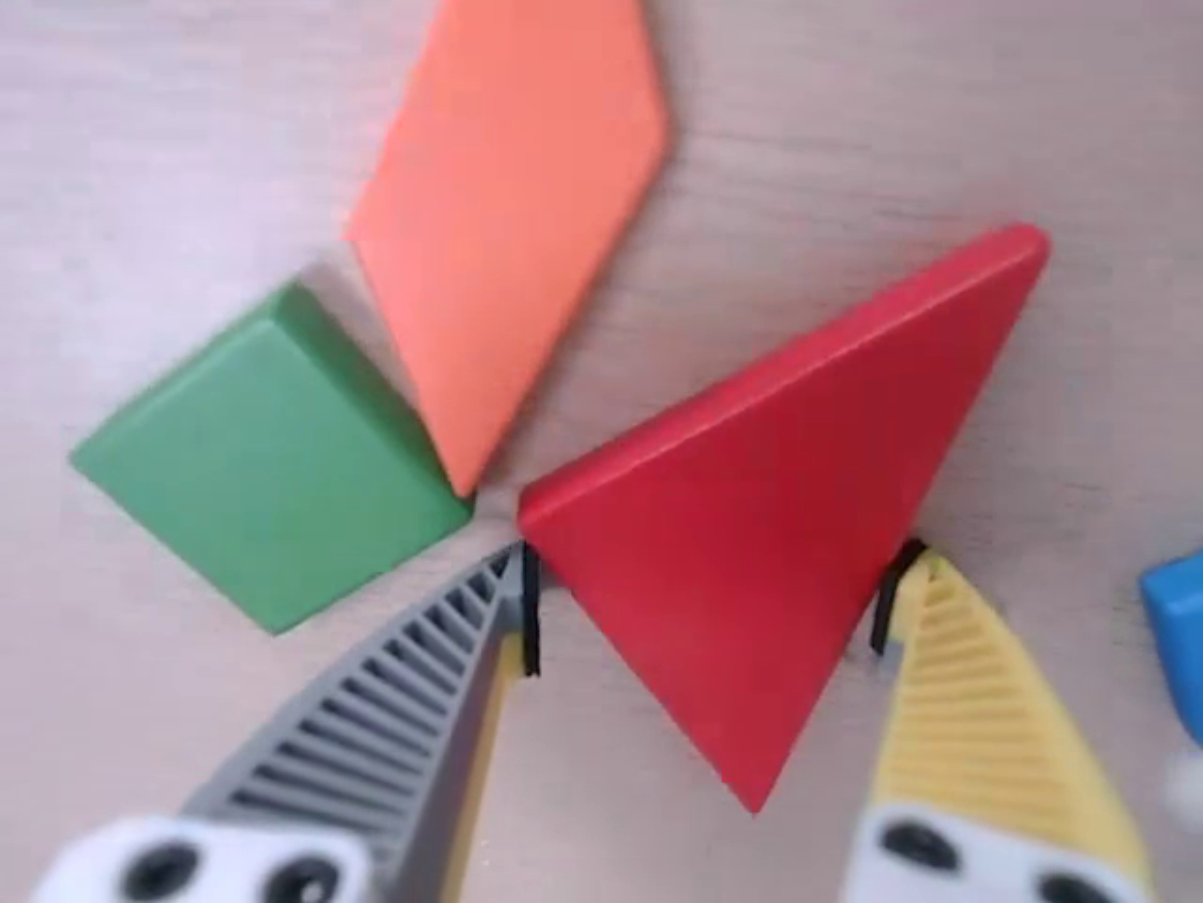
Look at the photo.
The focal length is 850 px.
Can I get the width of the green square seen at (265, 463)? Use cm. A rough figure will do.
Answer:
3 centimeters
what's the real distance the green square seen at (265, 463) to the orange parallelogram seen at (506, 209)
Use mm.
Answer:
42 millimeters
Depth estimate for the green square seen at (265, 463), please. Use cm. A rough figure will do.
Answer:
10 centimeters
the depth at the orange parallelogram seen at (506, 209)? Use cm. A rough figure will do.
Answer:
9 centimeters
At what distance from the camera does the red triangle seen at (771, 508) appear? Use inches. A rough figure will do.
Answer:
4 inches
